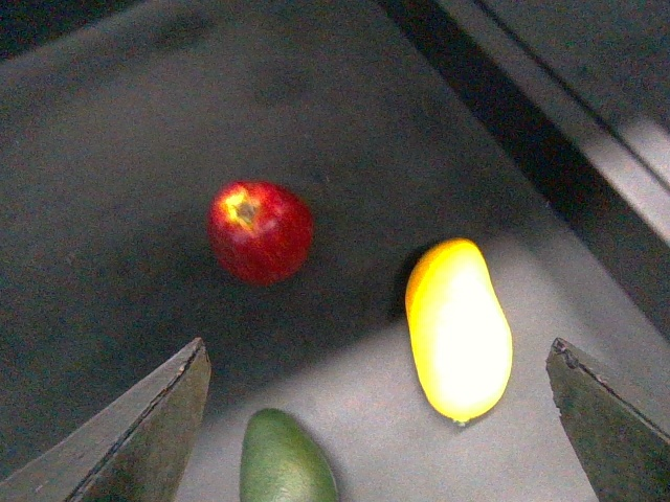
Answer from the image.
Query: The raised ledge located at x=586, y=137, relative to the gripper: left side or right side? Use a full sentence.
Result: To bring the tool in line with the raised ledge located at x=586, y=137, nudge it right.
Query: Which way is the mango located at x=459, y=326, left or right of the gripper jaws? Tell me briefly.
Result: The mango located at x=459, y=326 lies to the gripper's right.
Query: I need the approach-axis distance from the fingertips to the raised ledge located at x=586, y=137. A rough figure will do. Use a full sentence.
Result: The axial distance from the jaws to the raised ledge located at x=586, y=137 is 204 millimetres.
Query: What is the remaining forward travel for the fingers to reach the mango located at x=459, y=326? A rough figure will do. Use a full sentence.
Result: The axial distance from the jaws to the mango located at x=459, y=326 is 129 millimetres.
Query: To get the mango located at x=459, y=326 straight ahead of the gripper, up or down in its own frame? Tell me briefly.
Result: The gripper should go down.
